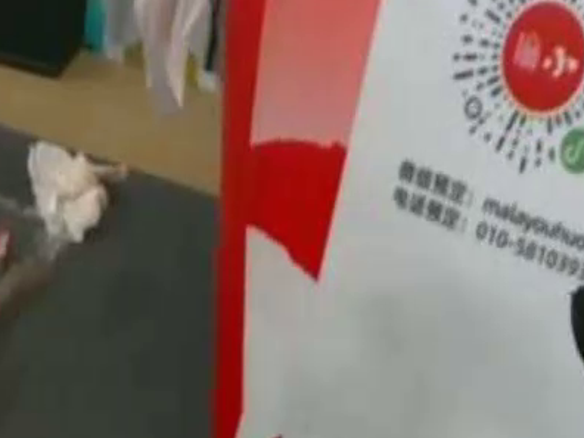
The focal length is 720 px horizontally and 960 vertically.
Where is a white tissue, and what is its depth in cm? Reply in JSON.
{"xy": [71, 193], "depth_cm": 52.1}
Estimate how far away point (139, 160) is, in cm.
65.1
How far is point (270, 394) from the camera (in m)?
0.24
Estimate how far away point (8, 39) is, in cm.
75.7
